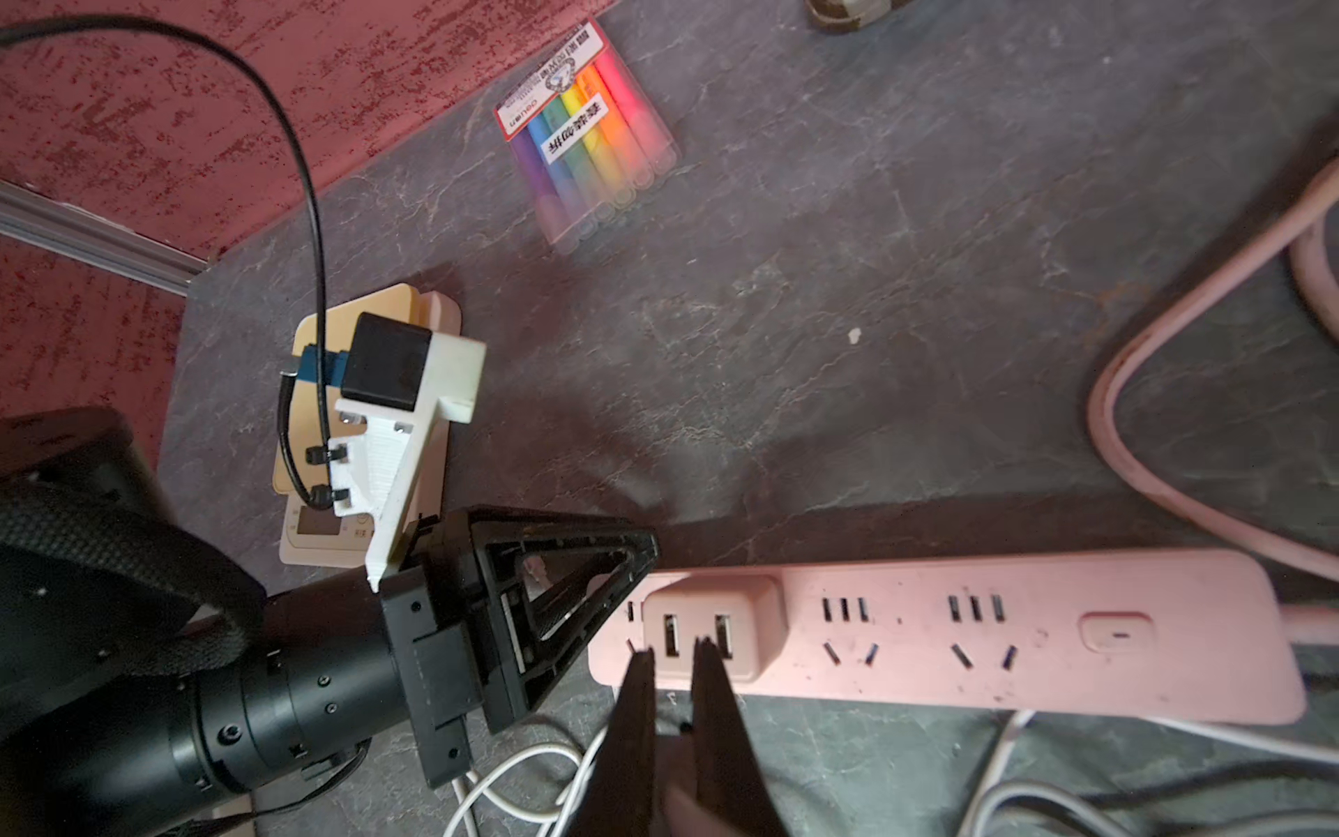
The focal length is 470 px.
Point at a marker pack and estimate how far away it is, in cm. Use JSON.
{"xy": [593, 146], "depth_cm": 29.8}
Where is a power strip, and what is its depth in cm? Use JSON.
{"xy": [1137, 632], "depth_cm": 14.3}
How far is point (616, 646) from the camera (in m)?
0.211
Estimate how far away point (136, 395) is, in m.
0.511
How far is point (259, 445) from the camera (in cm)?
41.0
